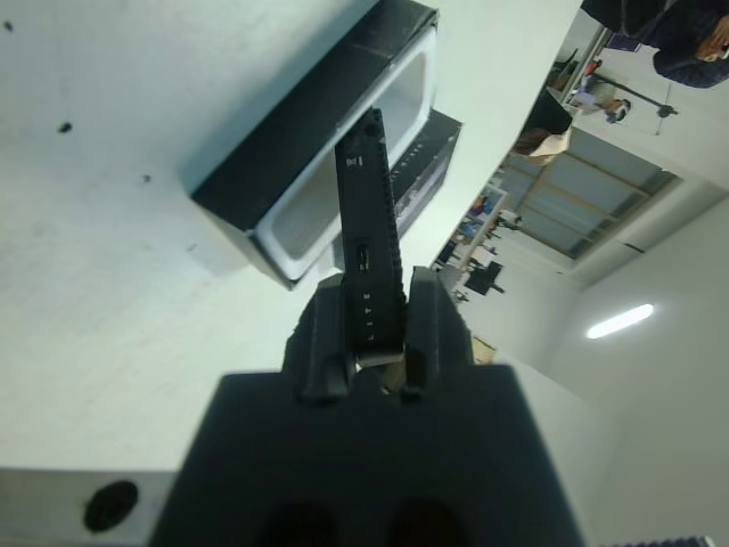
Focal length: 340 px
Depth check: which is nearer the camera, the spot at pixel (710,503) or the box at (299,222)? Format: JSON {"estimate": "box at (299,222)"}
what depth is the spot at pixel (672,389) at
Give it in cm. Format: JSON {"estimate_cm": 257.7}
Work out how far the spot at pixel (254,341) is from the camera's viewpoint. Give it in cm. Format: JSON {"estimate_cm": 18.1}
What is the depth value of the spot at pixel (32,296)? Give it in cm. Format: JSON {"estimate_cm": 7.3}
